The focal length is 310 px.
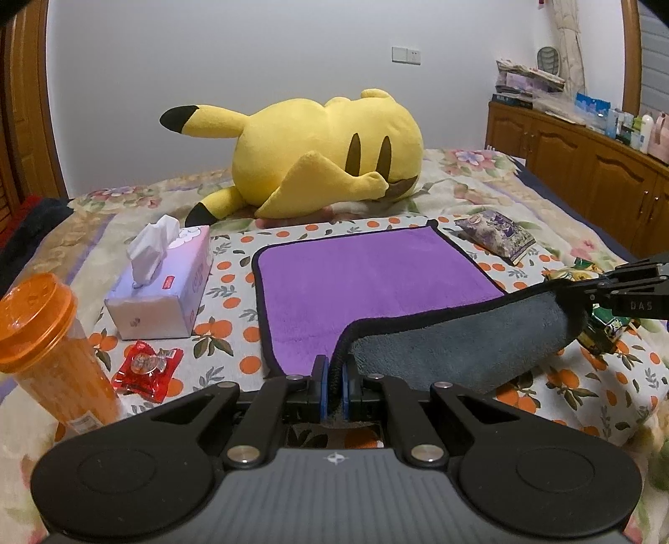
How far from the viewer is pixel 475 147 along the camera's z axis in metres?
1.719

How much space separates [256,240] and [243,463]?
1.440 feet

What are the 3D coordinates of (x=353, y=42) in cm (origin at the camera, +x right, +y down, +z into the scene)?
(8.2, -126.7, 122.1)

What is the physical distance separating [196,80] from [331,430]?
1.623 metres

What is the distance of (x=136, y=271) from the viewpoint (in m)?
0.254

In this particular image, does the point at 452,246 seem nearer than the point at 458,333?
No

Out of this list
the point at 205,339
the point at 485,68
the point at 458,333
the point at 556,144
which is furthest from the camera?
the point at 485,68

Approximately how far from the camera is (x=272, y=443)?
0.213ft

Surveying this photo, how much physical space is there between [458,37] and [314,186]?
168.5cm

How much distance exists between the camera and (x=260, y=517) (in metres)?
0.041

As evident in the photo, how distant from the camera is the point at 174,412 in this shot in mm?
75

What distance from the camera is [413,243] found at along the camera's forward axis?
0.455 m

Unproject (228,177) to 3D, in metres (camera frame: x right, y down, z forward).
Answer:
(-0.296, -0.307, 0.776)

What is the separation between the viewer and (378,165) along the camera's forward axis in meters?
0.555

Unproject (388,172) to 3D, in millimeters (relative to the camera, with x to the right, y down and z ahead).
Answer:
(98, -226, 562)

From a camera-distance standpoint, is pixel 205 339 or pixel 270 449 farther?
pixel 205 339

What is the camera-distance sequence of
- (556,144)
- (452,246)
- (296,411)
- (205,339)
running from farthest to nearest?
1. (556,144)
2. (452,246)
3. (205,339)
4. (296,411)

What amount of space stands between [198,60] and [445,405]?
1686 mm

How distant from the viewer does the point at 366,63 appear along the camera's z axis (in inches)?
51.36

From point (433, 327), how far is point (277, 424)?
0.135 metres

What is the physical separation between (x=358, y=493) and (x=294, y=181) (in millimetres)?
477

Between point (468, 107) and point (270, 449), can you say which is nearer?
point (270, 449)

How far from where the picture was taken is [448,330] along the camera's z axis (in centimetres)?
19.1
